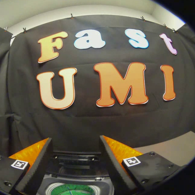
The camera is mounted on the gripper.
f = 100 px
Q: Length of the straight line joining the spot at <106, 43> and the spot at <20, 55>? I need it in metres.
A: 0.798
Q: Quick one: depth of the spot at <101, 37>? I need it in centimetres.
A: 66.8
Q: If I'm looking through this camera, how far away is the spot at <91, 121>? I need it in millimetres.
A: 672
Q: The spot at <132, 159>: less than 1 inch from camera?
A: No.
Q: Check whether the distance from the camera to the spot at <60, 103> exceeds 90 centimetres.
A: No.
